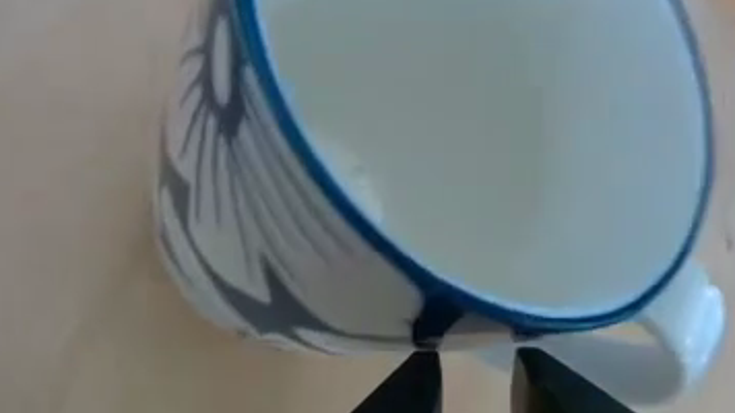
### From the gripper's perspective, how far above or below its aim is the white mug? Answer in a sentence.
Nudge it 2.2 inches up.

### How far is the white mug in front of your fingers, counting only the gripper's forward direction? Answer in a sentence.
It's 1.2 inches.

